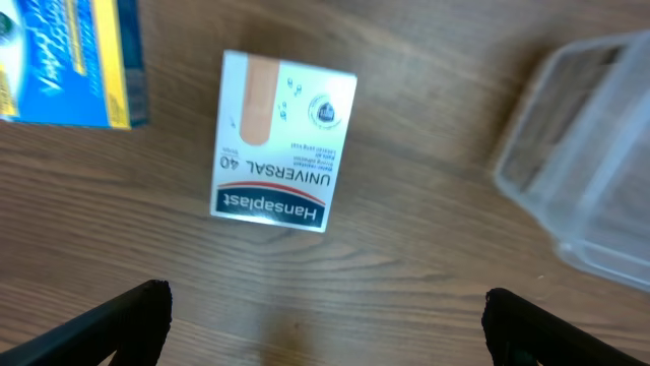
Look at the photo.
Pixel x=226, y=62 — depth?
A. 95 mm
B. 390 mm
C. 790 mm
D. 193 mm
D. 193 mm
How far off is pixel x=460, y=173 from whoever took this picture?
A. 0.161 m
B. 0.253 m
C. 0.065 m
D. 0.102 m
B. 0.253 m
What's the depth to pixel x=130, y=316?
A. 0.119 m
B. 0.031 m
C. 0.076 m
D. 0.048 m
C. 0.076 m
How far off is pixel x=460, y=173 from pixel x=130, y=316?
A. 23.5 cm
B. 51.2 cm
A. 23.5 cm
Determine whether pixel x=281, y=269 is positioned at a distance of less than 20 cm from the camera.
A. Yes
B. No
B. No
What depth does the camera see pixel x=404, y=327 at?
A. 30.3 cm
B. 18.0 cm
A. 30.3 cm
